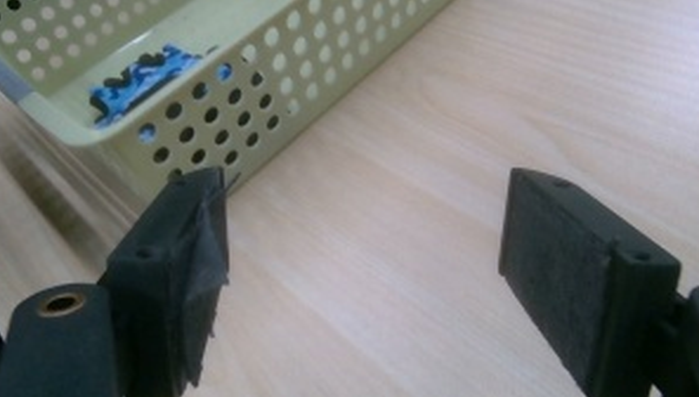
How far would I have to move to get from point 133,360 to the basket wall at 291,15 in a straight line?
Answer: Approximately 218mm.
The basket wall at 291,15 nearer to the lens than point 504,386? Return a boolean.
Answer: False
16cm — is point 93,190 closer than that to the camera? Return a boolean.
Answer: False
